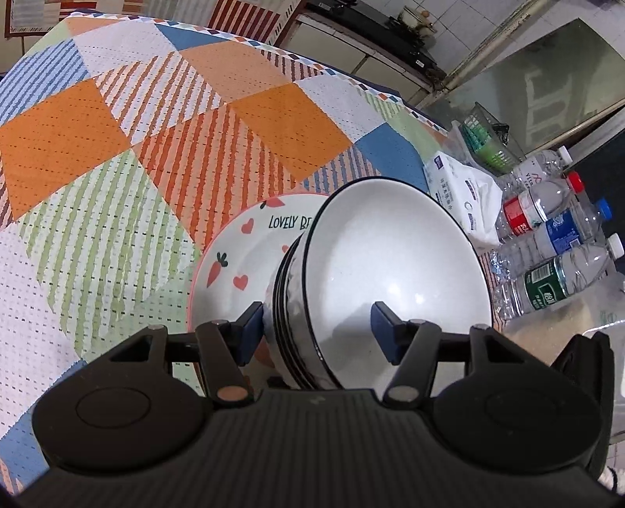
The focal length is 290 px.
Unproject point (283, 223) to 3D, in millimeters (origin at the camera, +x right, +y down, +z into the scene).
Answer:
(-24, -13, 211)

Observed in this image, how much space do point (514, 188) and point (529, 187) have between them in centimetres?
3.1

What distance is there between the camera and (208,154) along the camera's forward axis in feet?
0.82

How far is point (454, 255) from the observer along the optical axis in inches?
6.26

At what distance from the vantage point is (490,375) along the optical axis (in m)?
0.06

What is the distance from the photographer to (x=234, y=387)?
0.06 m

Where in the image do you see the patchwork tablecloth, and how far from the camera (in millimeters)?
(117,156), 202 millimeters

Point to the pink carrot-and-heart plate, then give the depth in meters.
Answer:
(234, 250), 0.181 meters

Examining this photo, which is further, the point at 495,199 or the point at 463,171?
the point at 463,171

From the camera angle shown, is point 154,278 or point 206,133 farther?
point 206,133

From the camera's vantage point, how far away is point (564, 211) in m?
0.32

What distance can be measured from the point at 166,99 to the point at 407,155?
347 millimetres

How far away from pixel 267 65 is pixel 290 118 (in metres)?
0.11

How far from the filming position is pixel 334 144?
0.35 meters

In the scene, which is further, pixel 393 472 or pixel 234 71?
pixel 234 71

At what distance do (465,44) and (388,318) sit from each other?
1571 millimetres

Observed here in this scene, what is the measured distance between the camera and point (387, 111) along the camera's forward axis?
0.47 m

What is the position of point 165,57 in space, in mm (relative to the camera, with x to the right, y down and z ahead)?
(-187, -228, 273)

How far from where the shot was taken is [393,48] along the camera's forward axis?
107.3 centimetres

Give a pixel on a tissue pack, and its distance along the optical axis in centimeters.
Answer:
(461, 192), 35.8 centimeters
